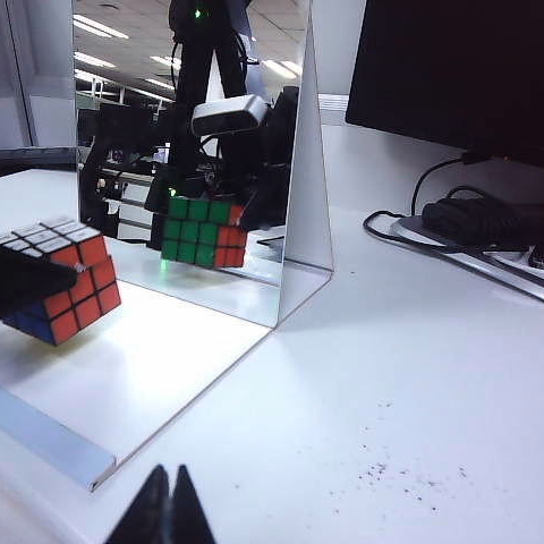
Q: What is the projected distance from the fingertips to the cube seen at <69, 288> along the approach direction in inches? No need to be exact. Write numbers in words.
A: seven inches
Q: To get my fingers lined up with the cube seen at <69, 288>, which way and how far do I move sideways in inches? No need to be exact. Write numbers in words.
A: three inches left
